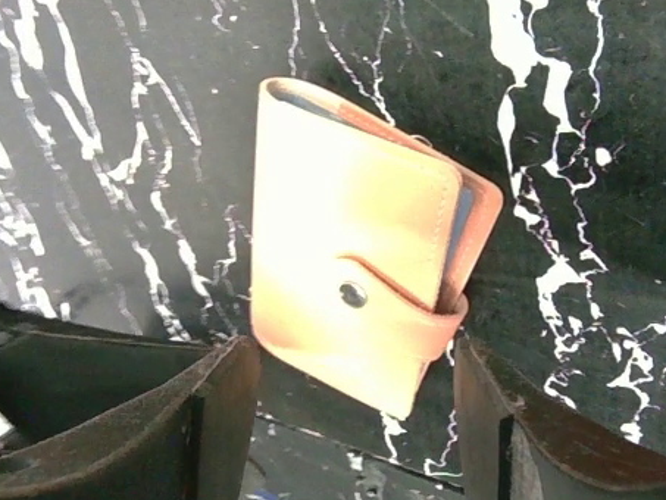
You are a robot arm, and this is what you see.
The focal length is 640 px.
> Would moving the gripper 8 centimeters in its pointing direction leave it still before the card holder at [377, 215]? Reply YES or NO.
NO
